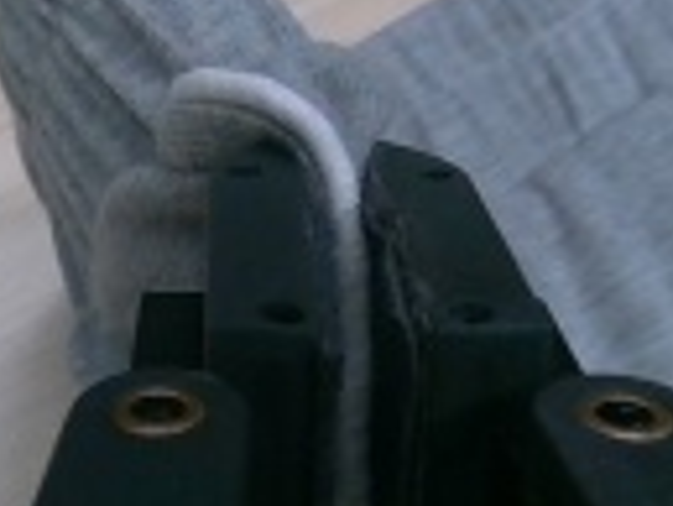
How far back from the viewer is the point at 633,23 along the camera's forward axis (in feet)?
0.873

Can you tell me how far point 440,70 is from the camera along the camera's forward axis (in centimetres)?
25.3

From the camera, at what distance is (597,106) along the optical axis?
0.832 ft

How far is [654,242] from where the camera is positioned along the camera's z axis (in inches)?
9.37

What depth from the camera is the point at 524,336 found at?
0.082 m

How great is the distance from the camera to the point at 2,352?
0.205m

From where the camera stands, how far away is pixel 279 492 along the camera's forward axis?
8.3cm

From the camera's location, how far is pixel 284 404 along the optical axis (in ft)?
0.268

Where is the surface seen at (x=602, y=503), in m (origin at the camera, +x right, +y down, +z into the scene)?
(0.015, 0.014, 0.068)

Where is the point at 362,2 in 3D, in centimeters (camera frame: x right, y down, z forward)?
(0.6, -6.0, 26.8)

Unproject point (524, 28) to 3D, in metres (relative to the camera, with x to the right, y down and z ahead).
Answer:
(0.042, -0.052, 0.261)

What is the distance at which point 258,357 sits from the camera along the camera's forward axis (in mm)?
81
